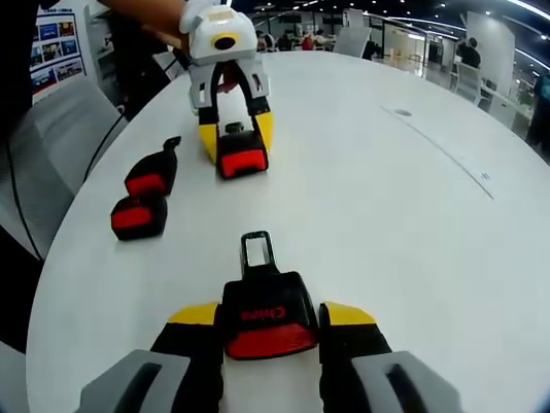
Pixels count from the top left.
Input: Which sits in front relative to the camera, the surface at x=109, y=236 or the surface at x=311, y=284? Format: JSON
Output: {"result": "surface at x=311, y=284"}
Input: Camera-to-surface at x=324, y=237 range, in centimeters? Format: JSON
Output: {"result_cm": 17.3}
Input: Quick sanity check: the surface at x=270, y=218 more than 45 cm out from the camera? Format: JSON
Output: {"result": false}
Input: From where the camera stands, is the surface at x=383, y=160 or the surface at x=330, y=204 closer? Format: JSON
Output: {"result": "surface at x=330, y=204"}
